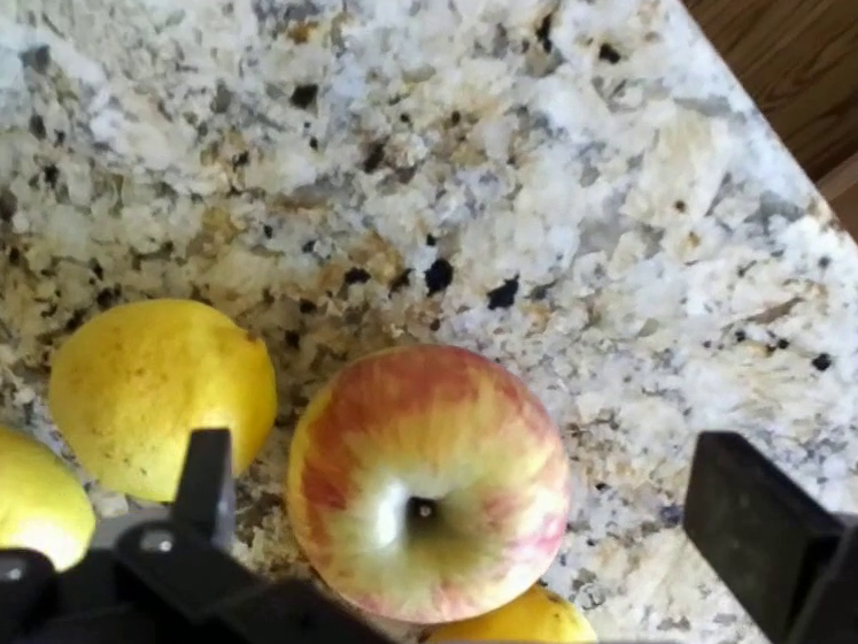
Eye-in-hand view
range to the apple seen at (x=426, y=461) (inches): 8.6
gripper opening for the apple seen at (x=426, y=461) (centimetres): 7.7
